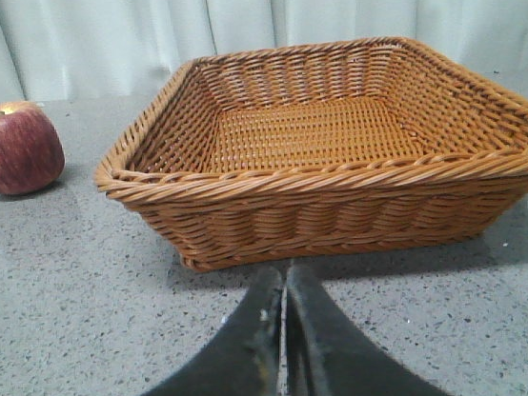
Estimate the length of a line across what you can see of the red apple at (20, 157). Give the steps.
Actual size ≈ 7.4 cm
Endpoints: (20, 101), (20, 194)
Size in pixels = 194 - 101 = 93 px
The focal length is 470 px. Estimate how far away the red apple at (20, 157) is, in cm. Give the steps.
Distance = focal length × actual size / size in pixels = 470 × 7.4 / 93 = 37.4 cm
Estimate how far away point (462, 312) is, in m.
0.219
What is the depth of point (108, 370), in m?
0.204
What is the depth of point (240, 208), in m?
0.221
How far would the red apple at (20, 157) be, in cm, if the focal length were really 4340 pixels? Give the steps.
Distance = focal length × actual size / size in pixels = 4340 × 7.4 / 93 = 345.3 cm
